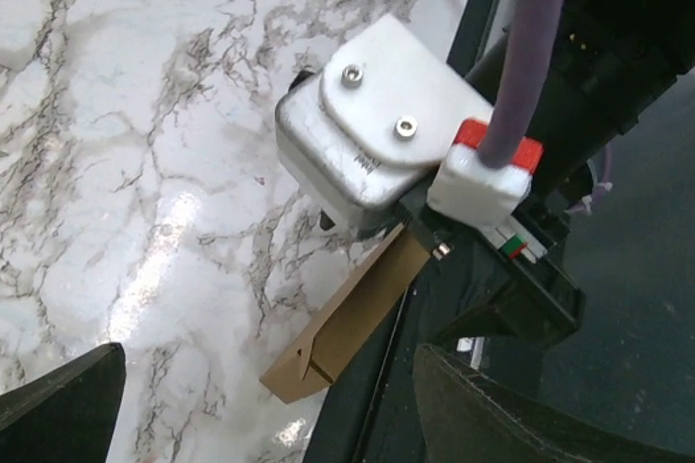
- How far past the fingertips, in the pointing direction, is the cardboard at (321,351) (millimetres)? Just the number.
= 70
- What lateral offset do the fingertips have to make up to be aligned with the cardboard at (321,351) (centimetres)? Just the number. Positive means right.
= 2.4
